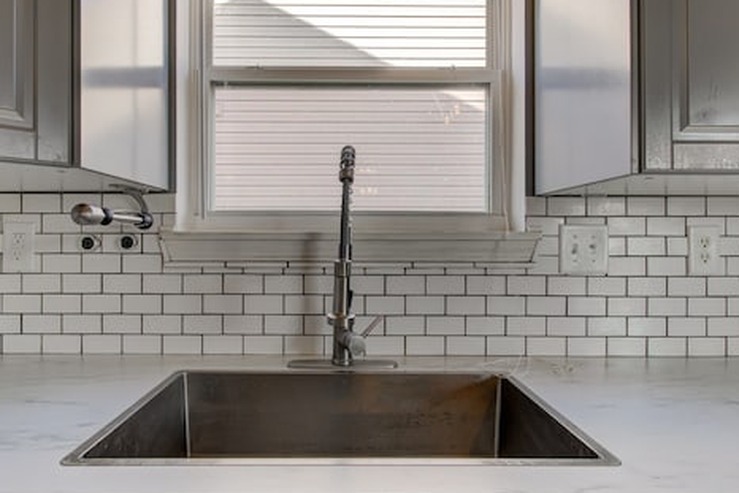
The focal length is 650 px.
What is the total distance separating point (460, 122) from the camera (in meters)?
1.64

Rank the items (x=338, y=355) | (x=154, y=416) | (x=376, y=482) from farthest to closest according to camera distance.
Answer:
(x=338, y=355) > (x=154, y=416) > (x=376, y=482)

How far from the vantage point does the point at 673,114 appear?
3.41 ft

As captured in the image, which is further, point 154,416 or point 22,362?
point 22,362

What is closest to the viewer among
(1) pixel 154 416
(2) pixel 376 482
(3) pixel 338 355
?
(2) pixel 376 482

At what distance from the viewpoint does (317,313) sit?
5.04ft

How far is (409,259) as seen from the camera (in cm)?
151

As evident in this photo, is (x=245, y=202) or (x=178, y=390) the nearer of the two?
(x=178, y=390)

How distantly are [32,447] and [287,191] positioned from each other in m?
0.88

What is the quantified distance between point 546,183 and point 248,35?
813 millimetres

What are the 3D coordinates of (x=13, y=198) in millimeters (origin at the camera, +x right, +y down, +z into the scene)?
(-836, -111, 1495)

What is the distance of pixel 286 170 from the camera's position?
1.61 metres

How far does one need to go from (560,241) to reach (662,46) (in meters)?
0.59

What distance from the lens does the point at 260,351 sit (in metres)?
1.53

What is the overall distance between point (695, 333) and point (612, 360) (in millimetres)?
222

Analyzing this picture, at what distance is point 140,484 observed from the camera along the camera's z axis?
0.76 meters

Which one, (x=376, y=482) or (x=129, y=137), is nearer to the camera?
(x=376, y=482)

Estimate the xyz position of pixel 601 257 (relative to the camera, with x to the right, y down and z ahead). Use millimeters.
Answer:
(538, 25, 1540)

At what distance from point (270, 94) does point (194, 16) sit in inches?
10.6

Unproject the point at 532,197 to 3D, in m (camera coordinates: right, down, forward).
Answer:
(0.38, -0.12, 1.55)

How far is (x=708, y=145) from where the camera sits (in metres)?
1.06

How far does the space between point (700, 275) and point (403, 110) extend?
0.80 m

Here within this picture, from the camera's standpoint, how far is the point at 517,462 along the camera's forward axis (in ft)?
2.81
